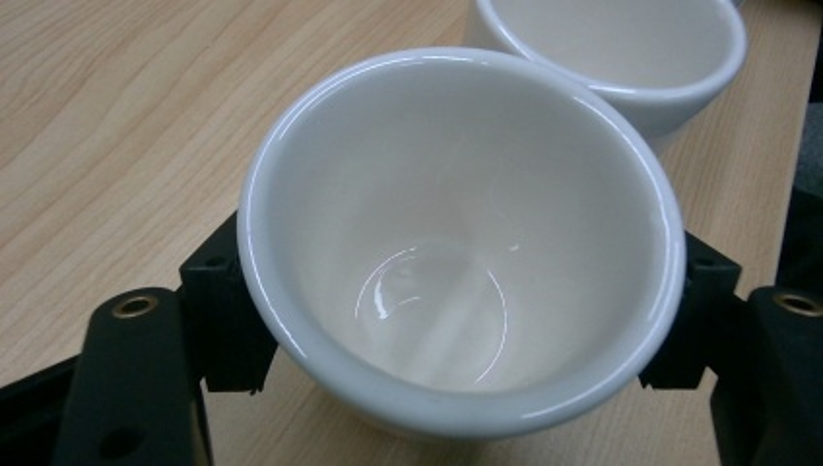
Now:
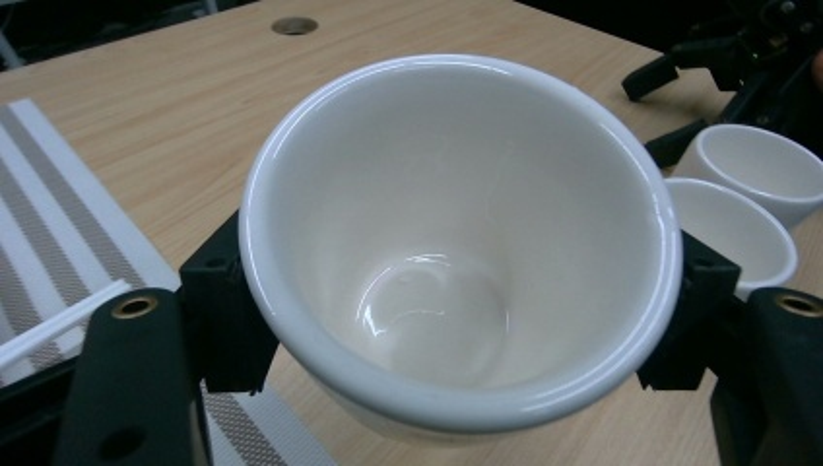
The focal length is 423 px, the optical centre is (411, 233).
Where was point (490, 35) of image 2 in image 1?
out of view
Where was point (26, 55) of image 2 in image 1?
out of view
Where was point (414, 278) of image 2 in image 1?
moved
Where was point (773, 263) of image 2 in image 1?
[706, 57]
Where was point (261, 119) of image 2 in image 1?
out of view
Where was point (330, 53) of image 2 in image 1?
out of view
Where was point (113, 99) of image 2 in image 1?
out of view
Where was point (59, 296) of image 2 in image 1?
out of view
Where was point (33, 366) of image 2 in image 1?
out of view
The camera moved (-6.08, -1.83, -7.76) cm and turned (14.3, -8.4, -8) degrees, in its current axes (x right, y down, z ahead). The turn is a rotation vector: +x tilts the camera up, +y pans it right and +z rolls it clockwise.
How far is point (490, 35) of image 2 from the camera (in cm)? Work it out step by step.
Match in image 1: out of view, so can't triangulate
Depth by eye ≈ 45.8 cm
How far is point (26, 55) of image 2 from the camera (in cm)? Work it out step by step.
Match in image 1: out of view, so can't triangulate
Depth by eye ≈ 176.2 cm
